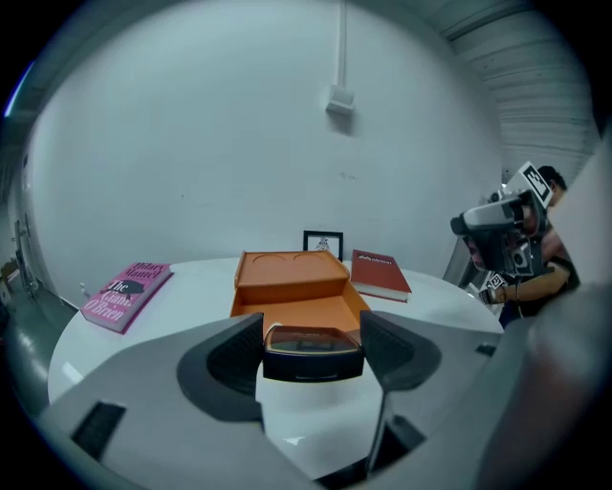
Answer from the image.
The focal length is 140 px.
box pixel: (297, 288)
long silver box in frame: N
